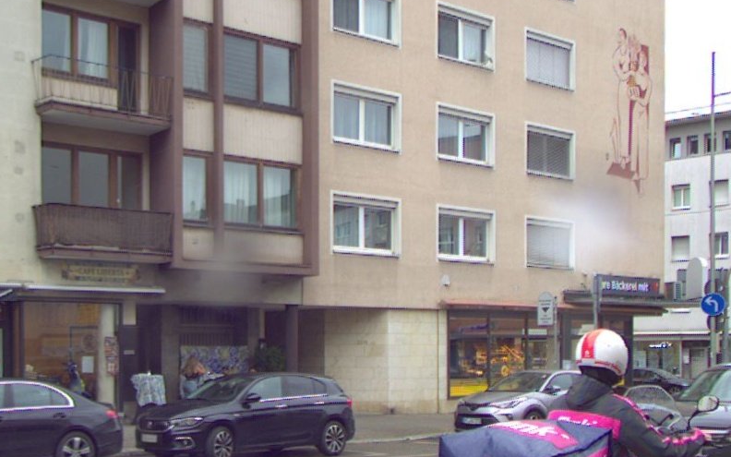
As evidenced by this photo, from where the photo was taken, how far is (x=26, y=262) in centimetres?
1819

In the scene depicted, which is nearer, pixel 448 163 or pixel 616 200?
pixel 448 163

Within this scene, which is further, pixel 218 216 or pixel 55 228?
pixel 218 216

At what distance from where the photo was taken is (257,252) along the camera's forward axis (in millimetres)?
22276

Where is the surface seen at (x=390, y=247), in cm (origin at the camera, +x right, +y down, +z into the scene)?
(62, 53, 2590)

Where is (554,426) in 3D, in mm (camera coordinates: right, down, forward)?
(920, 955, 4737)

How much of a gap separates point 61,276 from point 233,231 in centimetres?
461

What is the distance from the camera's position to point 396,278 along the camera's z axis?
26.1 meters

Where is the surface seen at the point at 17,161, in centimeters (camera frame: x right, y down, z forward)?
(-723, -143, 1832)

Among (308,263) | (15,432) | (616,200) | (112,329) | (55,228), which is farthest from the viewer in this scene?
(616,200)

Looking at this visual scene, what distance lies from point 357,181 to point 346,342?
13.9 feet

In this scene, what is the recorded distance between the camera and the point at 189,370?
2158 cm

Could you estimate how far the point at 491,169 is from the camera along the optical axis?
2934 cm

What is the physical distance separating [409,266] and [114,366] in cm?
980

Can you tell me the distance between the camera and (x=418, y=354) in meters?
26.7

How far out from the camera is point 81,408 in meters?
13.3

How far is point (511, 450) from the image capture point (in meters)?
4.51

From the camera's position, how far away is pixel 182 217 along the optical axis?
2082 centimetres

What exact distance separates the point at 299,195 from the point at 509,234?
28.9 feet

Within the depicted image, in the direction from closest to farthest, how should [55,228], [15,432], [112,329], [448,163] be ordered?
[15,432] < [55,228] < [112,329] < [448,163]

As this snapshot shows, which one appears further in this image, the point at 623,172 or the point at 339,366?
the point at 623,172

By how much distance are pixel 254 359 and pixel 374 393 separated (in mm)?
3709

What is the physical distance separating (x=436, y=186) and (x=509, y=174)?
3534 mm
